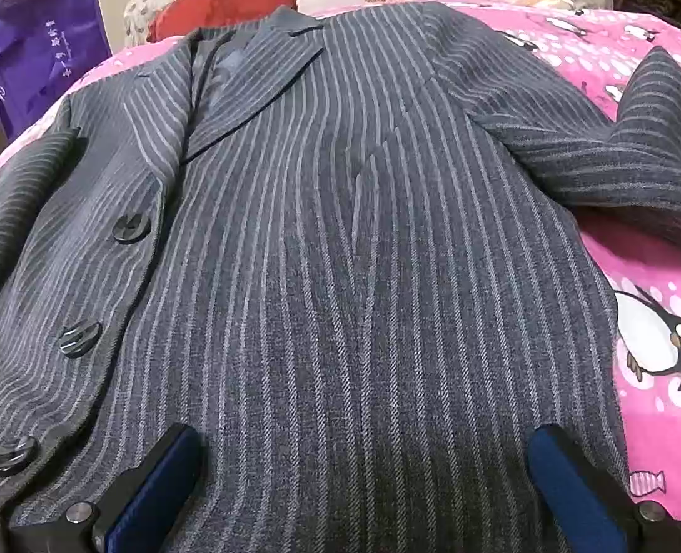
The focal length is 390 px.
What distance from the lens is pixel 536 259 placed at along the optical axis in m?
0.126

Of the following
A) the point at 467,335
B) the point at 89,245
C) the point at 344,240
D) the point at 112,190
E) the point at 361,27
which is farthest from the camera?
the point at 361,27

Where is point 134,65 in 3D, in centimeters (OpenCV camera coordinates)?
(-24.3, -25.4, 35.8)

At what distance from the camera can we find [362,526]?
0.083m

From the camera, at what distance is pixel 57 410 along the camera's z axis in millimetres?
108

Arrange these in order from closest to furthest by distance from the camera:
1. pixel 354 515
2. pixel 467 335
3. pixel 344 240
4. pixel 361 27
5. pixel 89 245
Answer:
pixel 354 515, pixel 467 335, pixel 344 240, pixel 89 245, pixel 361 27

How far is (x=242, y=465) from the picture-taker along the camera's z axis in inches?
3.83

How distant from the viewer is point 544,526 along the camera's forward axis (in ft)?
0.245

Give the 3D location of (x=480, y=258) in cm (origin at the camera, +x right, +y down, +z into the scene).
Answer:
(5.0, -0.7, 13.2)

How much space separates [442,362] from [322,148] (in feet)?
0.435

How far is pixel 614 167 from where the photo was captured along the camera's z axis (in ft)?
0.411

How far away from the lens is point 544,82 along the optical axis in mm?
203

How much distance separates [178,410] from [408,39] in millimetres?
267

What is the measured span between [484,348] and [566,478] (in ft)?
0.158

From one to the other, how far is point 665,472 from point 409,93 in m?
0.223

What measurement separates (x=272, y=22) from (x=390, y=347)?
320 millimetres

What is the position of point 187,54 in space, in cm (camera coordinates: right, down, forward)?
(-14.3, -21.1, 29.8)

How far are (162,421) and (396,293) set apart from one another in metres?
0.087

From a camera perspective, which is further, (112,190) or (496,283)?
(112,190)

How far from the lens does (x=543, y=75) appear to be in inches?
8.21

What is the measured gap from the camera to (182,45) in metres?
0.304

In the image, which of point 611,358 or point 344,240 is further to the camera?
point 344,240

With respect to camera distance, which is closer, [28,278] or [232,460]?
[232,460]
